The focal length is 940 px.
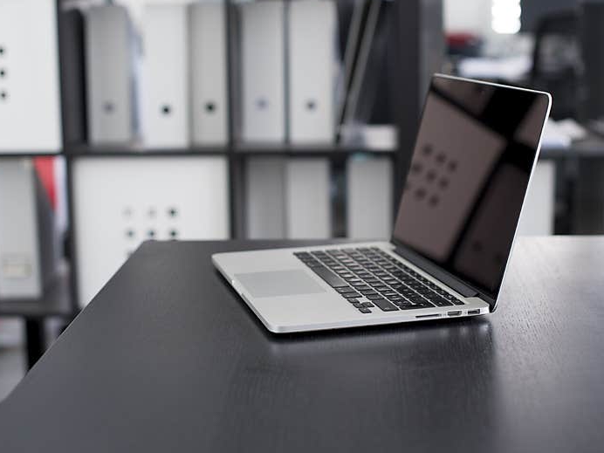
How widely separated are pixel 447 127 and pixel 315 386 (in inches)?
17.9

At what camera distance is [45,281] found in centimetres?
247

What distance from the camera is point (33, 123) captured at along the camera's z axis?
227cm

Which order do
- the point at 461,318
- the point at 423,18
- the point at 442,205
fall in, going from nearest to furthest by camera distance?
1. the point at 461,318
2. the point at 442,205
3. the point at 423,18

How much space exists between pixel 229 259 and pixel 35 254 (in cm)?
145

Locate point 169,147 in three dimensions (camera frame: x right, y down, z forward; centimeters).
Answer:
(-32, -19, 229)

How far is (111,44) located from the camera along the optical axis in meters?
2.28

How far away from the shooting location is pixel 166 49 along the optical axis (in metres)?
2.25

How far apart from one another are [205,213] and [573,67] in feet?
8.49

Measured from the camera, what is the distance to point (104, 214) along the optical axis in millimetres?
2319

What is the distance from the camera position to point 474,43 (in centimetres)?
756

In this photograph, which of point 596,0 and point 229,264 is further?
point 596,0

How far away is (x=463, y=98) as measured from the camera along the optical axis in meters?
1.02

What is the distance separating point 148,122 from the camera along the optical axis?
231 centimetres

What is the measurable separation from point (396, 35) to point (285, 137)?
0.36 m

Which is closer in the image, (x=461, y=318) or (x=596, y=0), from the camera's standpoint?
(x=461, y=318)

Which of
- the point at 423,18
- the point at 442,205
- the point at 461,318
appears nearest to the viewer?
the point at 461,318

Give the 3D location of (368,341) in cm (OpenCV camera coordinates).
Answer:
(6, 10, 78)

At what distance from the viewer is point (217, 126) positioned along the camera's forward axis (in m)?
2.30

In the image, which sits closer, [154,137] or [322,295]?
[322,295]

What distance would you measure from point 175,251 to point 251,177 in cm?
127

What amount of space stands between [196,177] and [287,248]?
1.17m

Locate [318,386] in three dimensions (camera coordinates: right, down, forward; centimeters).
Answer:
(1, 11, 68)
